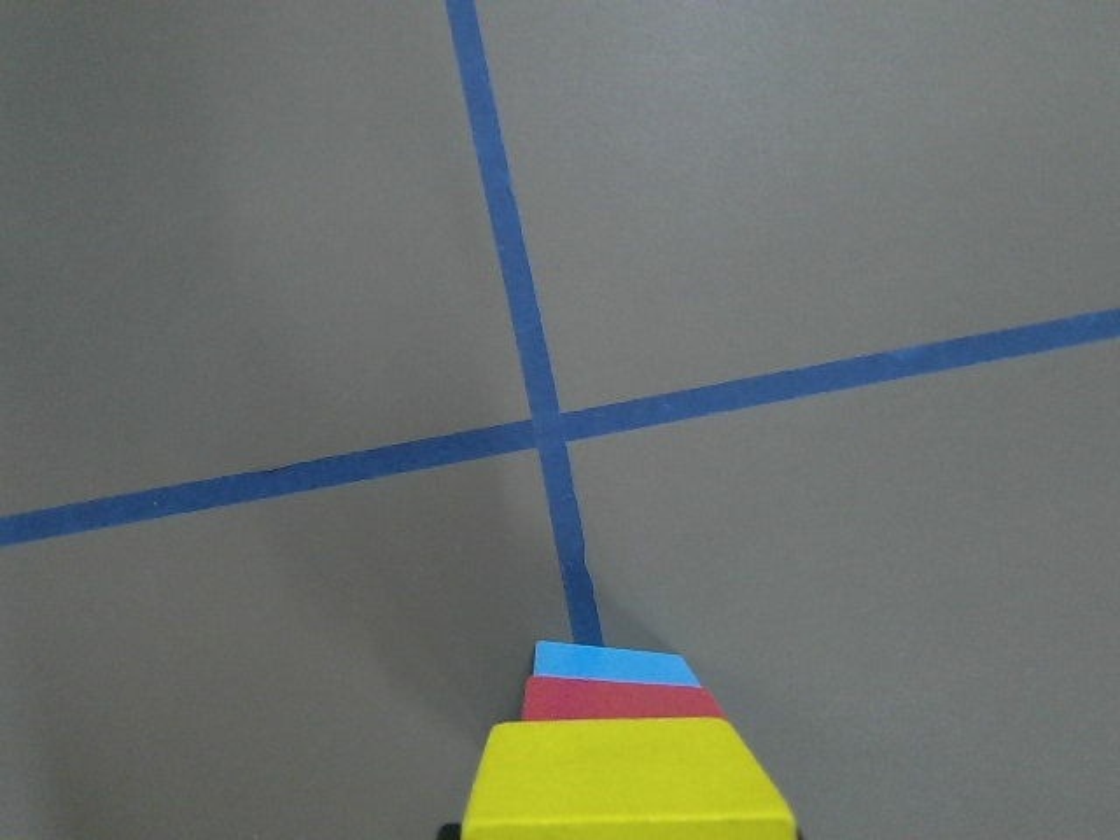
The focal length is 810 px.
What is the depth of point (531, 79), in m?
0.28
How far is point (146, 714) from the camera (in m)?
0.27
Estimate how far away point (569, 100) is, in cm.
28.4
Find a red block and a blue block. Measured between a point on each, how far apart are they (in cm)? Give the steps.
Red block: at (553, 699), depth ≈ 20.6 cm
Blue block: at (557, 660), depth ≈ 25.2 cm
Gap in the image plane ≈ 0.4 cm
Depth gap = 25.2 − 20.6 = 4.6 cm
Straight-line distance = √(gap in the image plane² + depth gap²) = √(0.4² + 4.6²) = 4.6 cm
